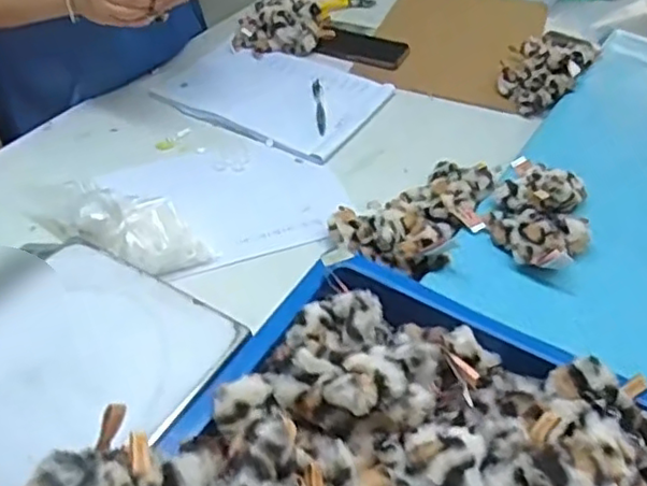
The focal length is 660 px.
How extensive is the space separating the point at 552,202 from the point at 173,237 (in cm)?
42.0

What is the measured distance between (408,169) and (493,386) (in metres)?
0.42

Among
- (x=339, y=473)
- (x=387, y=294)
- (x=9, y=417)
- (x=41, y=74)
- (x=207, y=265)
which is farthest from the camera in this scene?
(x=41, y=74)

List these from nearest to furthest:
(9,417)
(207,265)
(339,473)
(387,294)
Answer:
(339,473) < (9,417) < (387,294) < (207,265)

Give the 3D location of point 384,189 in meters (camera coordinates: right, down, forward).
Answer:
(0.078, -0.068, 0.840)

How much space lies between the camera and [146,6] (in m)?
0.81

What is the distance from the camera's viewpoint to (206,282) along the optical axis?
71.9cm

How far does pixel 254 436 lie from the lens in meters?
0.36

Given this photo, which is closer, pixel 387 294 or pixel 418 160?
pixel 387 294

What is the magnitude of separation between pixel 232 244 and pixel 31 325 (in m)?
0.27

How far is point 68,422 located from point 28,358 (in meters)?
0.07

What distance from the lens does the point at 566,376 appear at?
45.7 cm

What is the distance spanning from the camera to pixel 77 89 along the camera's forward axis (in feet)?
3.07

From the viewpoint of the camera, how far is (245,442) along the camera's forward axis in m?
0.36

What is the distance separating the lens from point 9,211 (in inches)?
30.87

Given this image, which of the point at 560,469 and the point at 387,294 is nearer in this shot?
the point at 560,469

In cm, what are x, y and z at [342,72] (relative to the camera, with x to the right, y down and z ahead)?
(2.9, -26.0, 100.3)

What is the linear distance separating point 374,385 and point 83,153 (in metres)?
0.59

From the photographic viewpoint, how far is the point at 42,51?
0.91m

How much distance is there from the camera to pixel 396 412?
1.419 ft

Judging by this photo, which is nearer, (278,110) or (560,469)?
(560,469)

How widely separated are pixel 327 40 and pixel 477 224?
47.7 centimetres

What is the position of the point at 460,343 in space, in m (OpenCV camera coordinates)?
(0.100, 0.074, 0.480)
